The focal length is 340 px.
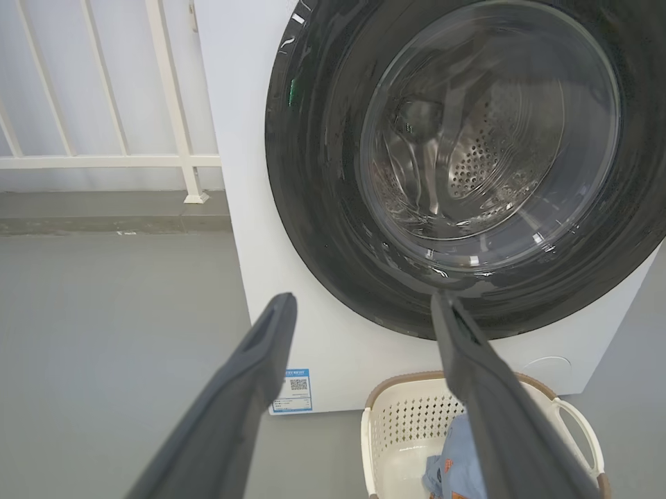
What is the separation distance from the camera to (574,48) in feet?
0.946

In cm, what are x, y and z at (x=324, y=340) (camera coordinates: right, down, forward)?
(-1.1, 12.8, 48.3)

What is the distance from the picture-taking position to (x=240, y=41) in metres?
0.305

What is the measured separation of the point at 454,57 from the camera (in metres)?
0.318

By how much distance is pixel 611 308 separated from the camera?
467 mm

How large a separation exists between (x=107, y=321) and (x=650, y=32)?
101.8 cm

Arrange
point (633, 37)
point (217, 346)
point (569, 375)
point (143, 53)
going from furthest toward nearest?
point (143, 53) → point (217, 346) → point (569, 375) → point (633, 37)

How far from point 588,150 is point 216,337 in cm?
73.4

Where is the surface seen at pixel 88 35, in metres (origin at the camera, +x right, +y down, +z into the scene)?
(-0.615, -0.540, 0.888)

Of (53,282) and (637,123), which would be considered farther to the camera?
(53,282)

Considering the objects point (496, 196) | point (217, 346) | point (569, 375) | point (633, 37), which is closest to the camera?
point (633, 37)

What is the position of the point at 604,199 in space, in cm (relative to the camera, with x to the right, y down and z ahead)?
(31.1, -5.7, 35.3)

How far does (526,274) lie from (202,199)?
37.38 inches

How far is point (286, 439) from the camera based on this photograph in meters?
0.561

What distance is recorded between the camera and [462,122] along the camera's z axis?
370mm

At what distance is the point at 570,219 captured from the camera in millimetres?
383

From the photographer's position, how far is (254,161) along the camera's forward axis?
35.7 cm

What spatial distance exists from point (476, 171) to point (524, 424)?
0.394 metres

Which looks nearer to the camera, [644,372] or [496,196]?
[496,196]

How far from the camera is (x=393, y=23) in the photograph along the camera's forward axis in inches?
11.03

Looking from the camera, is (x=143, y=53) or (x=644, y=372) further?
(x=143, y=53)

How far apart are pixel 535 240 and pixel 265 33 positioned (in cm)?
38.6

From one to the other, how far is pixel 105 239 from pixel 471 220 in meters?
1.104
